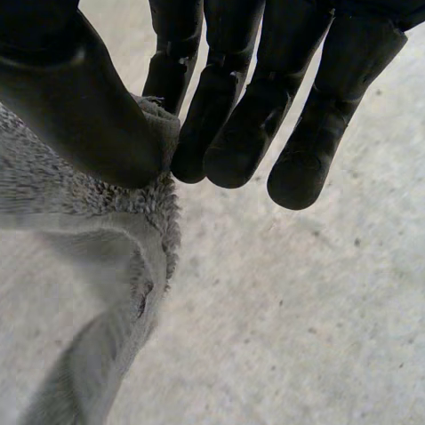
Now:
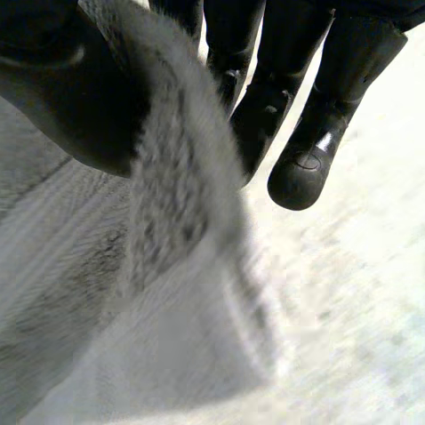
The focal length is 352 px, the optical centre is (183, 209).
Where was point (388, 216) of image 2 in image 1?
[408, 143]
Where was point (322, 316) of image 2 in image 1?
[354, 243]
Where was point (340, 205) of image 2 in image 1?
[359, 140]
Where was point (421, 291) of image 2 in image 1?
out of view
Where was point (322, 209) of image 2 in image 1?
[342, 145]
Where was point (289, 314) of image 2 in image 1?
[323, 245]
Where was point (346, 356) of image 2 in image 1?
[382, 277]
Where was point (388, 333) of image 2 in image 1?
[421, 251]
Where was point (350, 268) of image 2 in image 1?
[376, 195]
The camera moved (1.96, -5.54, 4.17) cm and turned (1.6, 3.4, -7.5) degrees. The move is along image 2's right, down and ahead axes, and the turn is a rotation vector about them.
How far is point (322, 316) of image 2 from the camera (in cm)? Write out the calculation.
In image 1: (354, 243)
Lens distortion: small
Corrected for the turn = (354, 243) rotated by (-1.6, -3.4, 7.5) degrees = (323, 272)
Parallax in y = 272 - 316 = -44 px
Pixels from centre = 272 - 209 = 63 px
Depth = (focal length * move down - pixels from centre * move ahead) / parallax = (352 * (-5.54) - 63 * 4.17) / (-44) = (-1950.08 - 262.71) / (-44) = -2212.79 / (-44) = 50.3 cm
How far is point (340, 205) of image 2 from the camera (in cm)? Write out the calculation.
In image 1: (359, 140)
Lens distortion: small
Corrected for the turn = (359, 140) rotated by (-1.6, -3.4, 7.5) degrees = (340, 173)
Parallax in y = 173 - 205 = -32 px
Pixels from centre = 173 - 209 = -36 px
Depth = (focal length * move down - pixels from centre * move ahead) / parallax = (352 * (-5.54) - (-36) * 4.17) / (-32) = (-1950.08 - (-150.12)) / (-32) = -1799.96 / (-32) = 56.2 cm
